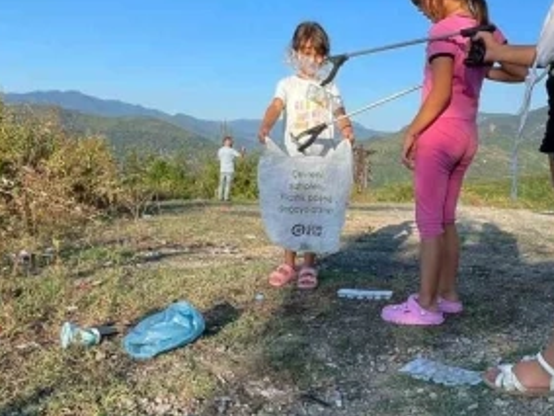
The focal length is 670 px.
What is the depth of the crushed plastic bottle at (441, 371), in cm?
259.0
